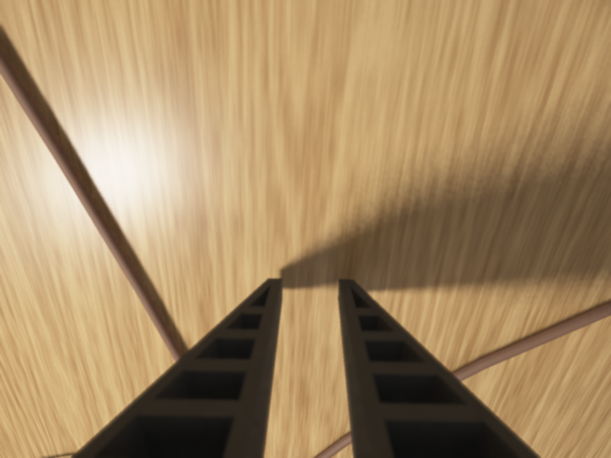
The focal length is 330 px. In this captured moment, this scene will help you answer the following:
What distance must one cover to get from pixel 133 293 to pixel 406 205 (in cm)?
9.8

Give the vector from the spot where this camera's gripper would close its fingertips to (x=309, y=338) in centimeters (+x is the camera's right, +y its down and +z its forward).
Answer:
(0.0, 2.1, 1.3)

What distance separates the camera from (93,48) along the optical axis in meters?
0.085

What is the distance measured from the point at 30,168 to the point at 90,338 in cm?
6.7

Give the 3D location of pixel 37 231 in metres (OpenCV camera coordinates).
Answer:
(-0.089, 0.001, 0.108)

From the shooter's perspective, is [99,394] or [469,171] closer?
[469,171]

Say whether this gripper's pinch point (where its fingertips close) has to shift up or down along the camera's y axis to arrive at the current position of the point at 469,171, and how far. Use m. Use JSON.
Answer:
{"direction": "up", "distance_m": 0.036}

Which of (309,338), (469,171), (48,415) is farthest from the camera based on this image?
(48,415)

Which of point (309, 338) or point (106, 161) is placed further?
point (309, 338)

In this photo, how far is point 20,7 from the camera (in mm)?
82

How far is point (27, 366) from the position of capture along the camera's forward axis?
5.30 inches

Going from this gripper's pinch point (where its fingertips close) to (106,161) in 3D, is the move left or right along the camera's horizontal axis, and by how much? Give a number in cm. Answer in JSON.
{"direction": "left", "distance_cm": 6.1}

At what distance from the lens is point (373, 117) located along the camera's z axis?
0.287 feet

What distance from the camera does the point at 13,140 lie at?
96mm

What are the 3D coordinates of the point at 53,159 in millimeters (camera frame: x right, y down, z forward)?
(-76, -21, 98)

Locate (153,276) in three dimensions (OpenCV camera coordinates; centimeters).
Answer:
(-5.3, 1.6, 11.2)

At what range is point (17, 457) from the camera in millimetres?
161

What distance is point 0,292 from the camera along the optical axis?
0.120 m

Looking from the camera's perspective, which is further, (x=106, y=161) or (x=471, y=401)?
(x=106, y=161)

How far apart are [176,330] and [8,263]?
0.204ft

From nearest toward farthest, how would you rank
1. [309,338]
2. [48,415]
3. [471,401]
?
[471,401] < [309,338] < [48,415]

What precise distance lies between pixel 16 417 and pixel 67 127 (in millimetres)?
143

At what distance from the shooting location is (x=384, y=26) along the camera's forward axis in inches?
3.11

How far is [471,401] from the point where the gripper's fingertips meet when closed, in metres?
0.058

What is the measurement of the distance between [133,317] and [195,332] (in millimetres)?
23

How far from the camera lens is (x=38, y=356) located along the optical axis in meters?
0.132
